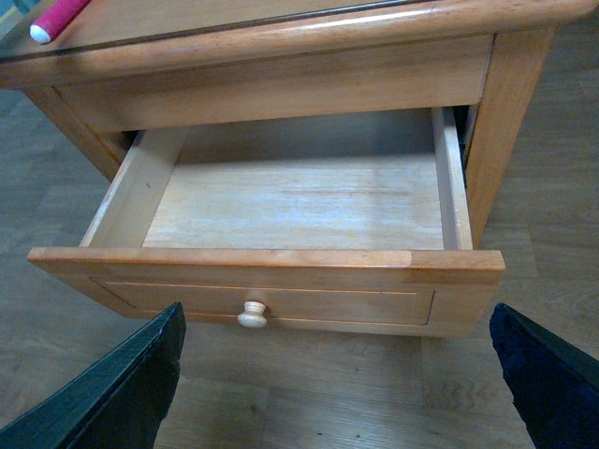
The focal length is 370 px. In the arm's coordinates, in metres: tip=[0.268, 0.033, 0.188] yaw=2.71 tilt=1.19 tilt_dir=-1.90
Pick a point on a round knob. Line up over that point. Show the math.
Round knob: pixel (251, 314)
Spot straight below the gripper: below the picture
Gap right in the picture ~ -0.092 m
Gap up in the picture ~ 0.090 m
Picture right, in the arm's axes = (cos(yaw), sin(yaw)) = (cos(2.71), sin(2.71)) = (-0.908, 0.418)
Picture up, in the arm's axes = (-sin(yaw), cos(yaw)) = (-0.418, -0.908)
Move = gap right * picture right + gap up * picture up = -0.092 * (-0.908, 0.418) + 0.090 * (-0.418, -0.908) = (0.046, -0.120) m
Target = tip + move = (0.268, 0.033) + (0.046, -0.120) = (0.314, -0.087) m
Length of the move = sqrt(0.046**2 + (-0.120)**2) = 0.129 m
Lined up to begin with (within 0.02 m)? 0.129 >= 0.02, so no
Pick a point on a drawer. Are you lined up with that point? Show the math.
Drawer: pixel (328, 305)
Spot straight below the gripper: below the picture
Gap right in the picture ~ -0.026 m
Gap up in the picture ~ 0.093 m
Picture right, in the arm's axes = (cos(yaw), sin(yaw)) = (cos(2.71), sin(2.71)) = (-0.908, 0.418)
Picture up, in the arm's axes = (-sin(yaw), cos(yaw)) = (-0.418, -0.908)
Move = gap right * picture right + gap up * picture up = -0.026 * (-0.908, 0.418) + 0.093 * (-0.418, -0.908) = (-0.015, -0.095) m
Target = tip + move = (0.268, 0.033) + (-0.015, -0.095) = (0.253, -0.062) m
Length of the move = sqrt((-0.015)**2 + (-0.095)**2) = 0.096 m
Lined up (within 0.02 m)? 0.096 >= 0.02, so no
